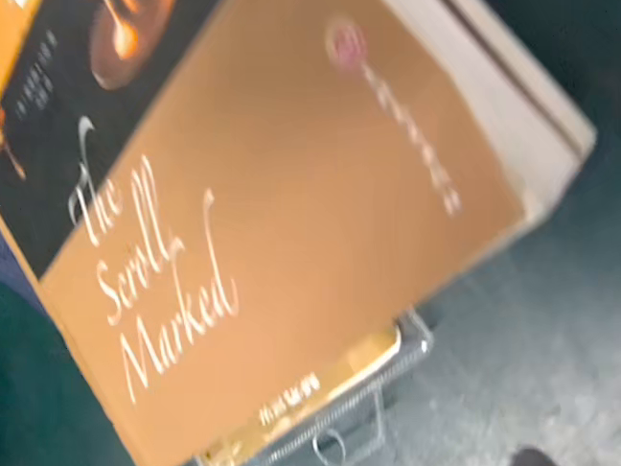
Q: Tell me how far it is between the spot at (x=565, y=393) and the spot at (x=250, y=326). Measure in cm. No need to be exact.
A: 8 cm
Q: Tell me the distance between the camera and the spot at (x=252, y=448). Measure in cm. No need to be exact.
A: 20 cm
Q: What's the depth of the spot at (x=177, y=362) in this frame? Measure in cm. No need to be exact.
A: 16 cm
Q: Find the distance between the spot at (x=550, y=282) and the camera. Measure in cm. No need to be exact.
A: 16 cm
